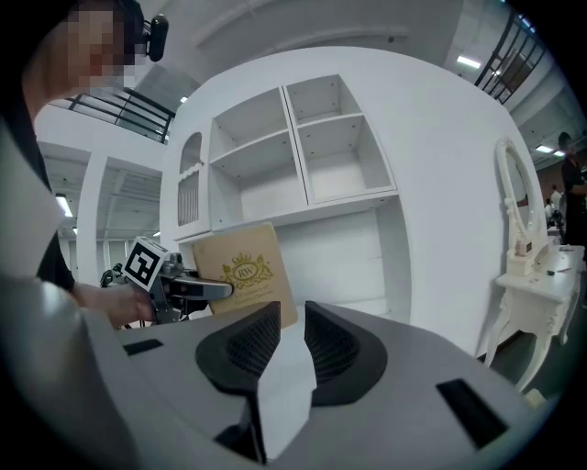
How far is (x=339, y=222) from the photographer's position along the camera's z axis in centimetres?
65.6

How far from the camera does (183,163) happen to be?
59.7cm

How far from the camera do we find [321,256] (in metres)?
0.68

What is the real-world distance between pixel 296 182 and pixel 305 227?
0.24m

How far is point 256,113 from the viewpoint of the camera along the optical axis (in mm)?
613

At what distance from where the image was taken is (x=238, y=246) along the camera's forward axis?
242mm

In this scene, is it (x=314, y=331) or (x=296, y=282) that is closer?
(x=314, y=331)

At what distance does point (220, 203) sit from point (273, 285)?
523 mm

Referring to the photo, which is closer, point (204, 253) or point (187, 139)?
point (204, 253)

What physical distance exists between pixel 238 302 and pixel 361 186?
669mm

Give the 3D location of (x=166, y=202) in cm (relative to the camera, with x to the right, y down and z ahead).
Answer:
(-133.5, -33.3, 113.9)

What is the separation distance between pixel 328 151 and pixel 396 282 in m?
0.65

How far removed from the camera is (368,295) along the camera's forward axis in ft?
1.99

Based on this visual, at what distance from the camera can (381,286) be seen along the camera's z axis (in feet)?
1.93

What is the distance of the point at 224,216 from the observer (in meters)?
0.61

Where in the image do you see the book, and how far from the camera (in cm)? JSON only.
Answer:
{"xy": [245, 271], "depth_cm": 24.1}

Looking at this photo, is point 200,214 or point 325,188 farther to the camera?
point 325,188

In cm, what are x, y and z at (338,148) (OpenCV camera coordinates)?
(21.9, -41.4, 59.0)
